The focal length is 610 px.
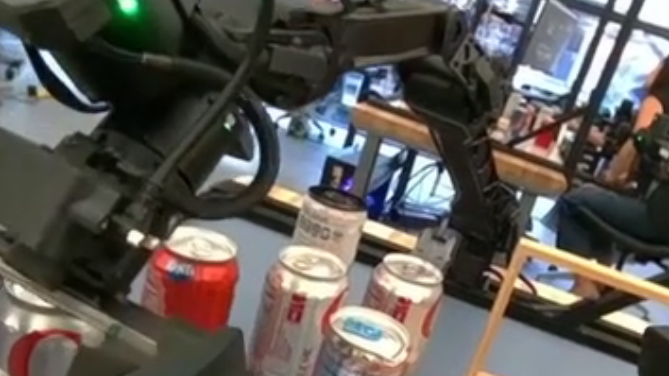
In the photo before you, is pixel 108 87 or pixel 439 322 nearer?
pixel 108 87

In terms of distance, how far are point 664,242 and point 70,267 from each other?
1941 mm

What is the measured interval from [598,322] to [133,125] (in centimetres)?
66.5

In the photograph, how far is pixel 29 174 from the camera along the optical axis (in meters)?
0.229

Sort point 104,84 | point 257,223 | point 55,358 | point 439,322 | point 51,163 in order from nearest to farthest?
point 51,163 < point 104,84 < point 55,358 < point 439,322 < point 257,223

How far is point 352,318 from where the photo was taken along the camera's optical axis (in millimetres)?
376

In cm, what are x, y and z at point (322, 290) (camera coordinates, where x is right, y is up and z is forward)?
(-0.8, -7.7, 45.3)

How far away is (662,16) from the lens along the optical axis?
386.9 centimetres

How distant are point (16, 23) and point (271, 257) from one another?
20.81 inches

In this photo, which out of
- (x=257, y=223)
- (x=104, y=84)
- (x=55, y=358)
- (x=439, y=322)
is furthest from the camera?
(x=257, y=223)

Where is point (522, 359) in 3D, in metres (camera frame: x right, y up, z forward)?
(0.209, -0.191, 0.651)

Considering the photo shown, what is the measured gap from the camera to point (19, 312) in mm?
330

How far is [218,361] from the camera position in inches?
3.64

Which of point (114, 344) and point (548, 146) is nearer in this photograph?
point (114, 344)

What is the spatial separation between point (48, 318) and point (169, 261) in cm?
9.8

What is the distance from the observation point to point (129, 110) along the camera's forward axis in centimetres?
28.9

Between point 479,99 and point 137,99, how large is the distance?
1.288ft

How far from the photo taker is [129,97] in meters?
0.286

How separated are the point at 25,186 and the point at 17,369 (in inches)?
5.96

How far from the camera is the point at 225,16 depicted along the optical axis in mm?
313

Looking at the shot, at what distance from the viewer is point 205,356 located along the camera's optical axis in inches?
3.59

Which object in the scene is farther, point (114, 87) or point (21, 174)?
point (114, 87)

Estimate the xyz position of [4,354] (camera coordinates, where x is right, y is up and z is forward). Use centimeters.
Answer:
(-17.4, -8.9, 33.1)
